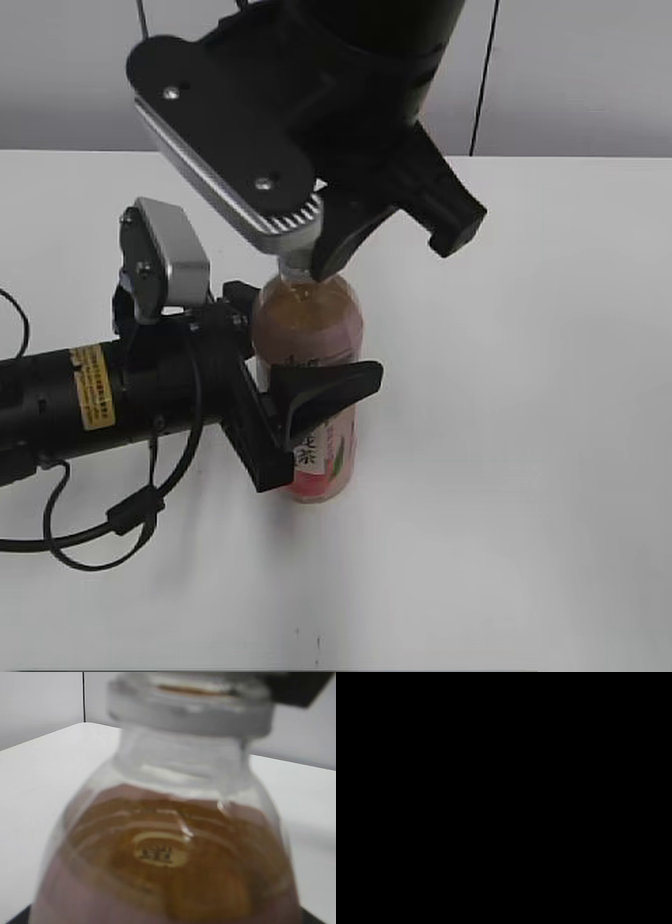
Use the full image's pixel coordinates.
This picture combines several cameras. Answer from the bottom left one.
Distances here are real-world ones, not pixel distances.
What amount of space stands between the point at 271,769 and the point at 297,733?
0.099m

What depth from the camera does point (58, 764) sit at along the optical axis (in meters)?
0.514

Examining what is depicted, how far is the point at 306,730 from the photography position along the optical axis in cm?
60.2

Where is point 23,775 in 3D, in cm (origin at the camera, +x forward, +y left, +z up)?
(46.4, 21.3, 3.3)

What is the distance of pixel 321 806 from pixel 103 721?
1.638 ft

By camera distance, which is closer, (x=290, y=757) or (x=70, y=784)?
(x=70, y=784)

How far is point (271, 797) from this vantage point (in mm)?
476

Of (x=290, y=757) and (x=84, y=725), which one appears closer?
(x=290, y=757)

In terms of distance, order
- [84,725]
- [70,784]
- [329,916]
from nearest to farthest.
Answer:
[329,916] < [70,784] < [84,725]

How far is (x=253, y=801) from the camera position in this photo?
1.500ft

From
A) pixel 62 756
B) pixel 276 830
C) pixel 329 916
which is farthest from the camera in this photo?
pixel 62 756

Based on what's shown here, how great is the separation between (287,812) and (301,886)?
0.146 m

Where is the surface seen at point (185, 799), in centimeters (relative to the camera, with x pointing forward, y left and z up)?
(44.1, -2.5, -0.2)

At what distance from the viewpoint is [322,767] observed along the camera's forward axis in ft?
2.024

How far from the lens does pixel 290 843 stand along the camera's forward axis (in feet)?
1.231

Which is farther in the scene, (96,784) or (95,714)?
(95,714)

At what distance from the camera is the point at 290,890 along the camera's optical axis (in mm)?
309

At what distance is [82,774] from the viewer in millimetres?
488

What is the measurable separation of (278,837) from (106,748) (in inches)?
13.96

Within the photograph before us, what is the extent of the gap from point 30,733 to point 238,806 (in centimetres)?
44.8

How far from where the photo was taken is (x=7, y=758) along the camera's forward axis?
0.512 metres

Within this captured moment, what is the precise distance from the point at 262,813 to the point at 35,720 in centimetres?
48.1

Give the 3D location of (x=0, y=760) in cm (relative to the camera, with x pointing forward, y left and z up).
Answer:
(50.4, 26.8, 6.0)
